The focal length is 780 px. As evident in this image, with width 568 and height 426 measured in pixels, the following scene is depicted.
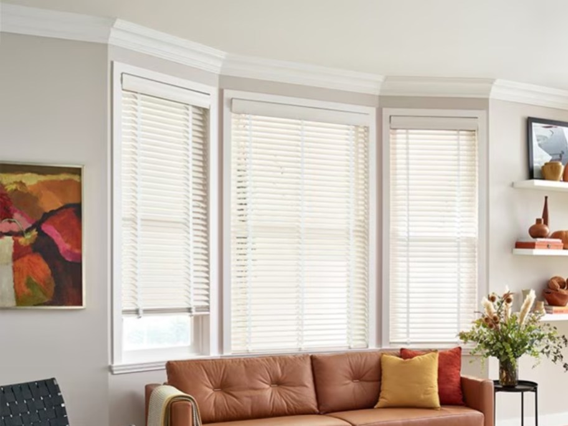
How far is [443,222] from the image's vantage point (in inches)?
245

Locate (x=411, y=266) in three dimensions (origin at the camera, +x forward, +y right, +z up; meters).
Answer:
(6.17, 1.00, -0.42)

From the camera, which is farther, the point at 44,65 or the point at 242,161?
the point at 242,161

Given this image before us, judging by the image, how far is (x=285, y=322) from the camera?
18.7ft

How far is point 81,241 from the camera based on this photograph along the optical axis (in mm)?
4637

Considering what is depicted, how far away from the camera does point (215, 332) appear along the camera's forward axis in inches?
212

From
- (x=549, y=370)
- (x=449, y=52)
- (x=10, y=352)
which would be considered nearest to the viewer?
(x=10, y=352)

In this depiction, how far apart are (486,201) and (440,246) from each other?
1.74ft

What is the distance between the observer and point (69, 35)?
466 centimetres

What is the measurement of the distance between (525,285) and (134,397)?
3345mm

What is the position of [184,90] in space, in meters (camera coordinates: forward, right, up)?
(5.23, -0.67, 0.82)

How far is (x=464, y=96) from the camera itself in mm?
6277

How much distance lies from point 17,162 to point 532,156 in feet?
13.5

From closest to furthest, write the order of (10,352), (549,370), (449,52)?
(10,352) < (449,52) < (549,370)

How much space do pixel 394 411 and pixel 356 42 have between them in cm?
246

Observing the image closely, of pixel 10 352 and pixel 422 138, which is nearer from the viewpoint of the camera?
pixel 10 352

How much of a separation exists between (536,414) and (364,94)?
272cm

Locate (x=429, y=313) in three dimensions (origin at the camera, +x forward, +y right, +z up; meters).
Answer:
(6.16, 1.14, -0.79)

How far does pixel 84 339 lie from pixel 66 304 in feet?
0.79

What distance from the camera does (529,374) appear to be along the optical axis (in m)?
6.37

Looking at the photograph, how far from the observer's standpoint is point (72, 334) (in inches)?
180

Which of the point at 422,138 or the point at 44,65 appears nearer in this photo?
the point at 44,65

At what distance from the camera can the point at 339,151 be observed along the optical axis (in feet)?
19.7
